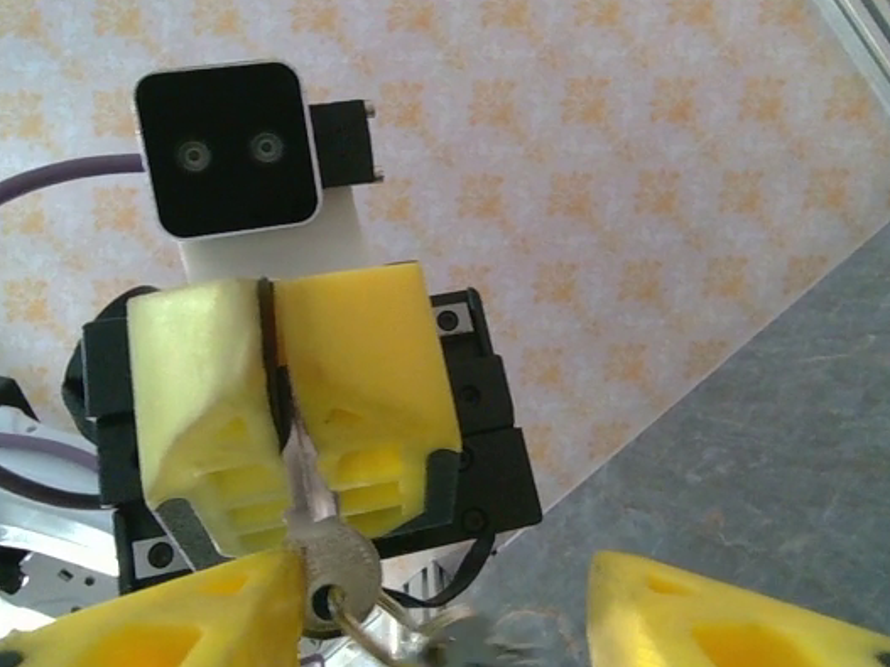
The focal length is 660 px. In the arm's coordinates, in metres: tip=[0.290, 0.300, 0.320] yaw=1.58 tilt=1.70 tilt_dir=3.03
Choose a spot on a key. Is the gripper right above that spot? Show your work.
Key: pixel (328, 549)
Spot straight below the gripper: (445, 582)
Error right in the image ~ -0.023 m
Error up in the image ~ 0.023 m
Image right, in the arm's axes = (cos(yaw), sin(yaw)) = (cos(1.58), sin(1.58)) = (-0.009, 1.000)
Image up, in the arm's axes = (-sin(yaw), cos(yaw)) = (-1.000, -0.009)
Move = error right * image right + error up * image up = -0.023 * (-0.009, 1.000) + 0.023 * (-1.000, -0.009) = (-0.023, -0.023) m
New position = tip + move = (0.290, 0.300) + (-0.023, -0.023) = (0.267, 0.277) m
Length of the move = sqrt((-0.023)**2 + (-0.023)**2) = 0.033 m
Lined up (within 0.02 m)? 0.033 >= 0.02, so no
